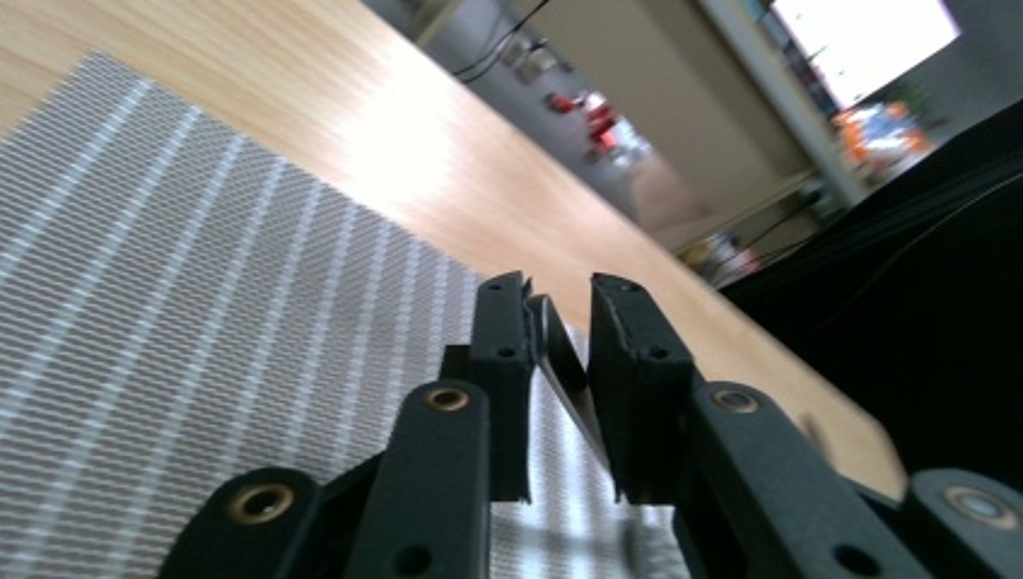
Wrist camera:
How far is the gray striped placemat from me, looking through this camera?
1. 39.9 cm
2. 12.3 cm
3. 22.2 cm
2.
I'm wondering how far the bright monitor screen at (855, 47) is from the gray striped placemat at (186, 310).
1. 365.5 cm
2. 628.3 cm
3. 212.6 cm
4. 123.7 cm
3.
